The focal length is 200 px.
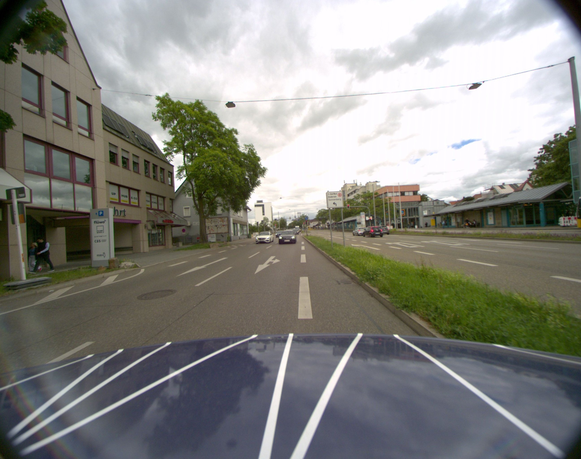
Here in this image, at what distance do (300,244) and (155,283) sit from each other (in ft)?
42.1

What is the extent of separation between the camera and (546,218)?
81.5 ft

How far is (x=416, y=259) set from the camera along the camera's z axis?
8.40 metres

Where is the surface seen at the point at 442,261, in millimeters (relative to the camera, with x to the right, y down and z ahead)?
(5853, 1137, 7914)

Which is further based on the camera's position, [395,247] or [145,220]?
[145,220]

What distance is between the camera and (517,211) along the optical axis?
2695 centimetres

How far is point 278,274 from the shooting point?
766cm

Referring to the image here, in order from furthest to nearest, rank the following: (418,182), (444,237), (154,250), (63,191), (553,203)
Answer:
(418,182) → (553,203) → (154,250) → (444,237) → (63,191)

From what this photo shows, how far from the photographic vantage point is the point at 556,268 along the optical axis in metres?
6.19

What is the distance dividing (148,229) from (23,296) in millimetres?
15908

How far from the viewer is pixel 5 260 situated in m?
8.42

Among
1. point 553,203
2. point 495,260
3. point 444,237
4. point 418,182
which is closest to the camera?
point 495,260

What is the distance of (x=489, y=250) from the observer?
403 inches

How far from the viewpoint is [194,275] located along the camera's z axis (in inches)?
318

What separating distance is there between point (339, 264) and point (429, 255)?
488 centimetres

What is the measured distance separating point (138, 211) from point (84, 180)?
295 inches

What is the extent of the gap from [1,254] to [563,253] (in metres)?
23.4

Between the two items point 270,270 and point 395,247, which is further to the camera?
point 395,247

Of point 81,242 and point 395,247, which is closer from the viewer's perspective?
point 395,247

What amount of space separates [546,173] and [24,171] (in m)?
66.0

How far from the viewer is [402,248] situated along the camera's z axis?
12.2 m

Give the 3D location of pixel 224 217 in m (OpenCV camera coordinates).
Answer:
(-10.58, -2.30, 32.30)

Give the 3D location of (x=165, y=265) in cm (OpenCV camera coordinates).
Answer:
(-689, 182, 1119)
